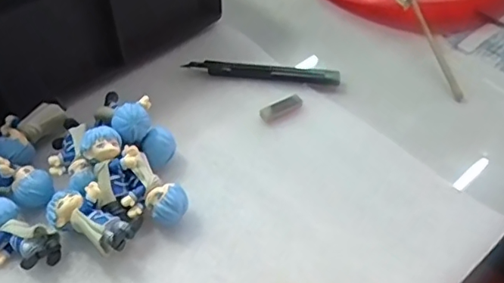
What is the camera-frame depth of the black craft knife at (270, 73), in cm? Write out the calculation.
Edge pixels: (183, 64), (340, 78)
True size parallel to the image plane ≈ 14.0 cm
Apparent size = √((340 − 183)² + (78 − 64)²) = 158 px
Focal length ≈ 520 px
Distance from the camera = focal length × true size ÷ apparent size = 520 × 14.0 ÷ 158 = 46.1 cm
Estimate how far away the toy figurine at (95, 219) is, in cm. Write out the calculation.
Edge pixels: (57, 191), (107, 253)
True size parallel to the image plane ≈ 5.3 cm
Apparent size = √((107 − 57)² + (253 − 191)²) = 80 px
Distance from the camera = focal length × true size ÷ apparent size = 520 × 5.3 ÷ 80 = 34.5 cm
